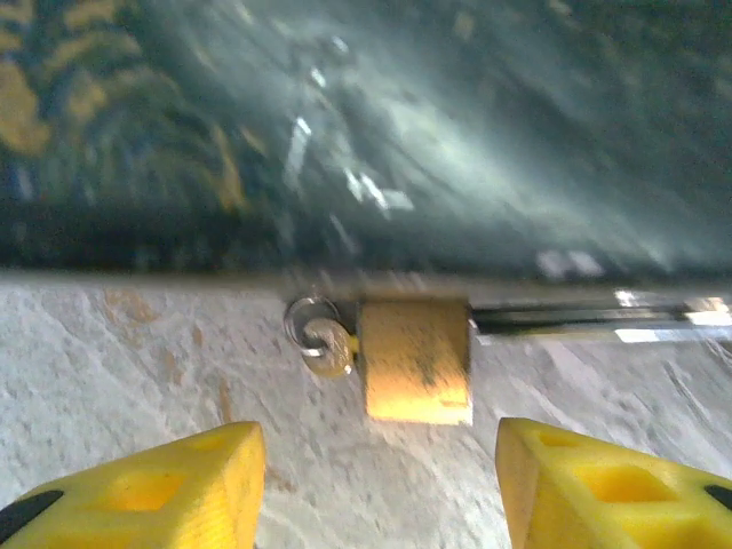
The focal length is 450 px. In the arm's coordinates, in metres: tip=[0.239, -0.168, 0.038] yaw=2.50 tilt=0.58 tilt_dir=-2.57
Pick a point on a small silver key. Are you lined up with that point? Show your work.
Small silver key: at (331, 344)
Where the gripper would land: (357, 419)
Offset right in the picture ≈ -0.007 m
Offset up in the picture ≈ 0.019 m
Picture right, in the arm's axes = (cos(yaw), sin(yaw)) = (cos(2.50), sin(2.50)) = (-0.801, 0.598)
Picture up, in the arm's axes = (-sin(yaw), cos(yaw)) = (-0.598, -0.801)
Move = offset right × picture right + offset up × picture up = -0.007 × (-0.801, 0.598) + 0.019 × (-0.598, -0.801) = (-0.006, -0.019) m
New position = tip + move = (0.239, -0.168) + (-0.006, -0.019) = (0.233, -0.187) m
Distance to move = √((-0.006)² + (-0.019)²) = 0.01992 m
Lined up (within 0.02 m)? 0.01992 < 0.02, so yes
